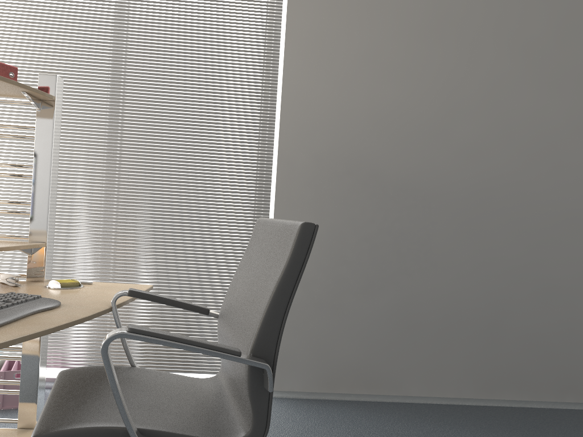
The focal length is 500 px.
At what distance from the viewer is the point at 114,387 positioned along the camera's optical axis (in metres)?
1.12

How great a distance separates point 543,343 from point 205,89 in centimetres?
254

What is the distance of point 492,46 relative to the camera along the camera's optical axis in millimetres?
3023

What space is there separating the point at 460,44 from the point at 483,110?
41 centimetres

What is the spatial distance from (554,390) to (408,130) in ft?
5.95

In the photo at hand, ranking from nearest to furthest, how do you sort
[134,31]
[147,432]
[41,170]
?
[147,432] < [41,170] < [134,31]

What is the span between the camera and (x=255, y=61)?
3.00 m

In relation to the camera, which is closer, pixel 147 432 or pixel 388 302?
pixel 147 432

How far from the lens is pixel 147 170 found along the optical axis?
2967mm

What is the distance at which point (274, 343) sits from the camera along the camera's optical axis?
1275 mm

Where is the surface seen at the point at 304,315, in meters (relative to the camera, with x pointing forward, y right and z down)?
(2.96, 0.08, 0.57)

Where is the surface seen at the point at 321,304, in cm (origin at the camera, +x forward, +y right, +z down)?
(297, 18, 51)

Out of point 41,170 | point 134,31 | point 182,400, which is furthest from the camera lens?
point 134,31

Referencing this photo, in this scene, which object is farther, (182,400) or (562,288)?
(562,288)

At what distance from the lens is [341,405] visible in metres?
2.87

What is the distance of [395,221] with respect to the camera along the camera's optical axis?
118 inches

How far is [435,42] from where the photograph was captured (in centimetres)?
300

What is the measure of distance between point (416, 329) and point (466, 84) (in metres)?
1.49

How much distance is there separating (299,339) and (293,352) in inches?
3.2

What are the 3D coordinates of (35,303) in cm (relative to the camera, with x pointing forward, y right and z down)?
(150, -76, 25)

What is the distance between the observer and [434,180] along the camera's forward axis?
9.87 ft

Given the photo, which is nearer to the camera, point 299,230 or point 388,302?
point 299,230

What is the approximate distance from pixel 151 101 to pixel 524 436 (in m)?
2.74
